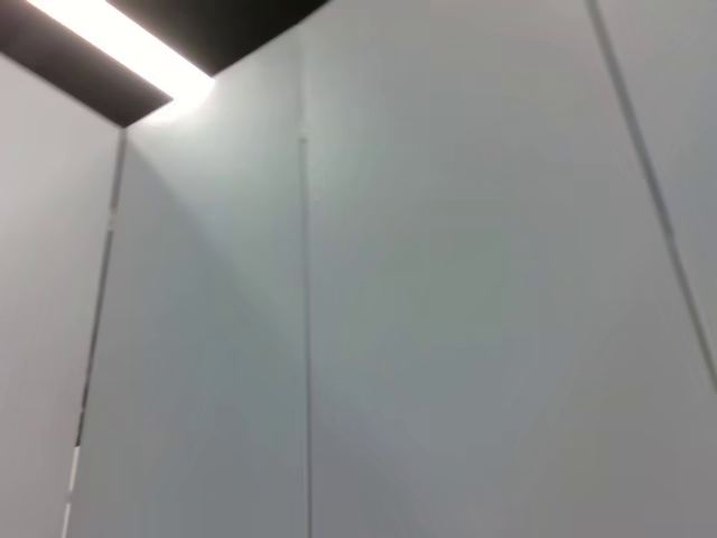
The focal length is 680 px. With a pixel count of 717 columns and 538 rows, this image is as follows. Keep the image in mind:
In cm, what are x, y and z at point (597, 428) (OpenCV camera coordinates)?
(18.6, 12.7, 55.0)

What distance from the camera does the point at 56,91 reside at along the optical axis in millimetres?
1158

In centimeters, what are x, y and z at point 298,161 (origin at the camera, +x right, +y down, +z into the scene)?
(-9.0, -14.6, 90.9)

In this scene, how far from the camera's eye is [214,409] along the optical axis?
0.832 meters

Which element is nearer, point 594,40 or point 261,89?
point 594,40

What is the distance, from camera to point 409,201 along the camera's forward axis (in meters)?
0.762

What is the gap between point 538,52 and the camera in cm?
72.4

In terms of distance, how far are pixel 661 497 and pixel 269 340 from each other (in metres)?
0.467

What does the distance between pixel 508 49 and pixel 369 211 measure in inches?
9.24

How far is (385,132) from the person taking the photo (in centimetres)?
82.4

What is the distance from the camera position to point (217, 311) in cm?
89.8

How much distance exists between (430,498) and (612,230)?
289mm

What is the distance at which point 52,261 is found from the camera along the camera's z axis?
1.038 m

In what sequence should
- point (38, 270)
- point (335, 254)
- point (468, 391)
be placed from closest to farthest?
point (468, 391)
point (335, 254)
point (38, 270)

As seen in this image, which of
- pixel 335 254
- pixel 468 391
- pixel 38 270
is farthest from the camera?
pixel 38 270

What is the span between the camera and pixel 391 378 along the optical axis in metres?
0.691

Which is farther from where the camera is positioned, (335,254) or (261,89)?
(261,89)

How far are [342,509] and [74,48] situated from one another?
9.528ft

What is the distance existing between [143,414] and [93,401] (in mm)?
125

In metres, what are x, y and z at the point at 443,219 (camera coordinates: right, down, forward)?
(0.082, -0.055, 0.724)

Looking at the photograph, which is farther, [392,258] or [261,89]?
[261,89]

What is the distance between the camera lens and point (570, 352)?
0.586 meters

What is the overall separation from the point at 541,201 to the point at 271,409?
1.236 ft
